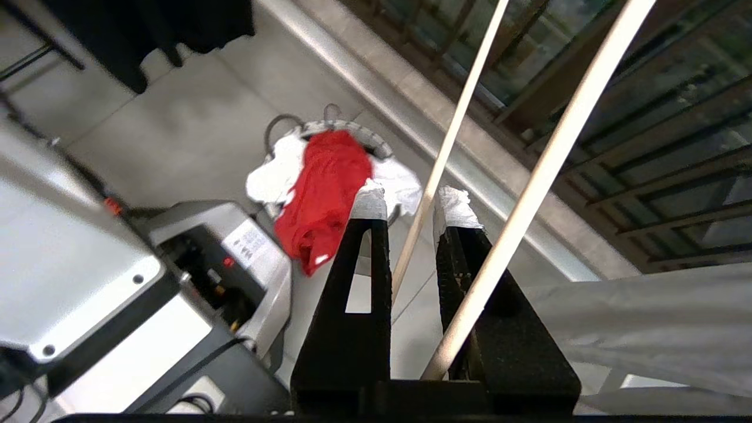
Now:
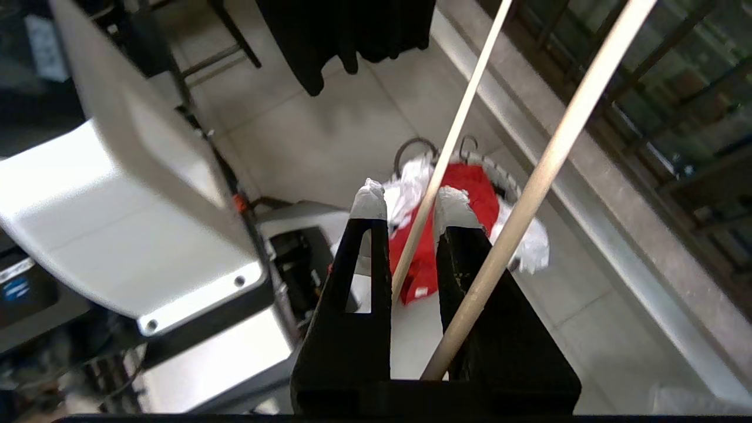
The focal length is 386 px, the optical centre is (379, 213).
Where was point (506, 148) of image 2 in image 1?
[367, 110]
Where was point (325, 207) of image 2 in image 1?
[205, 203]
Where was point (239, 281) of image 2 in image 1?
[138, 279]
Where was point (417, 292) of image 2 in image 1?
[317, 260]
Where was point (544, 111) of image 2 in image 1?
[391, 70]
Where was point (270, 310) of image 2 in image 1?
[178, 297]
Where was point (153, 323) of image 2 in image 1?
[48, 348]
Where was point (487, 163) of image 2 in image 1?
[351, 127]
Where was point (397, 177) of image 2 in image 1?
[271, 157]
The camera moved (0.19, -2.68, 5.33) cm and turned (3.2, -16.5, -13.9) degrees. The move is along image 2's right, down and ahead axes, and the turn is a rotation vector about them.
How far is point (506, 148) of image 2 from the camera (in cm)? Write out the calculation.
In image 1: (367, 110)
Lens distortion: small
Corrected for the turn = (367, 110) rotated by (-3.2, 16.5, 13.9) degrees = (502, 143)
Shift in y = 143 - 148 = -5 px, too small to triangulate
Estimated depth: about 143.1 cm
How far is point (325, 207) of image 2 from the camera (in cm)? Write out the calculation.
In image 1: (205, 203)
Lens distortion: small
Corrected for the turn = (205, 203) rotated by (-3.2, 16.5, 13.9) degrees = (330, 199)
Shift in y = 199 - 207 = -8 px, too small to triangulate
Estimated depth: about 117.2 cm
